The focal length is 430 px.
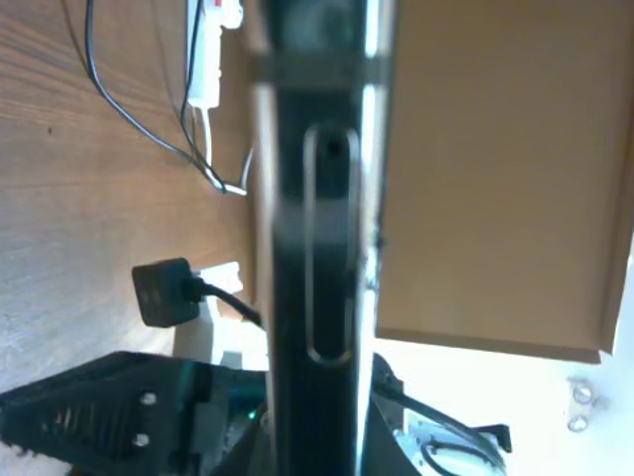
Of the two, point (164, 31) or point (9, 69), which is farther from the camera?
point (164, 31)

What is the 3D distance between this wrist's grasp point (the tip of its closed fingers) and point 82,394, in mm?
177

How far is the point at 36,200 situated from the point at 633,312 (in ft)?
9.203

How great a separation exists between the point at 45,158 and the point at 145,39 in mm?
195

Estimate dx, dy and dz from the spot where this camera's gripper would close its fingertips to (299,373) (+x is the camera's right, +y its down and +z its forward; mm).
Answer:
(-4, -15, -36)

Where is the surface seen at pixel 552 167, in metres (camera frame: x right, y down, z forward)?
(0.479, -0.144, 0.852)

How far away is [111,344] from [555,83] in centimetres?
87.9

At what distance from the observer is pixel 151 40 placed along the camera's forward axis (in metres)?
0.453

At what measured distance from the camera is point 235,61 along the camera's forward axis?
73.4 cm

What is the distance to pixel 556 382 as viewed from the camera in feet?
7.877

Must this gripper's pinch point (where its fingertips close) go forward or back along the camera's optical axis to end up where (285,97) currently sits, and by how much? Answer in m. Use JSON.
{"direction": "back", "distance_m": 0.047}

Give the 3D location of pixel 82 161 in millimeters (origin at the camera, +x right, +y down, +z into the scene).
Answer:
(-190, -62, 352)

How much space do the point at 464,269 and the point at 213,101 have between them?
0.605 m

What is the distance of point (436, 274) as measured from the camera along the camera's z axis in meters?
0.904

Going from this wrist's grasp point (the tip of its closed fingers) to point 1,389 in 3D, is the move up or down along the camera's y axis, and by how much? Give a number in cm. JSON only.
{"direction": "down", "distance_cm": 6.5}

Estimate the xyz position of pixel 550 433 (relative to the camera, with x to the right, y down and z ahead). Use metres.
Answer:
(1.366, 1.140, 2.448)

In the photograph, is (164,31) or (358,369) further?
(164,31)

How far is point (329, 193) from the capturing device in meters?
0.052

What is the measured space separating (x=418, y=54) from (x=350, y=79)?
2.888 feet

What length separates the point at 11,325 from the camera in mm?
290

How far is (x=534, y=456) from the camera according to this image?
2.481 meters

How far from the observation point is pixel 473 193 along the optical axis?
872 millimetres

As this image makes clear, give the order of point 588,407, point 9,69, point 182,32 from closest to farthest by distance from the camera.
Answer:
point 9,69, point 182,32, point 588,407

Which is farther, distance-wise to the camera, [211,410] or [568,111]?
[568,111]

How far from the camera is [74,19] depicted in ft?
1.098

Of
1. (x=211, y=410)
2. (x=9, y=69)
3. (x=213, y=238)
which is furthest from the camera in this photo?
(x=213, y=238)
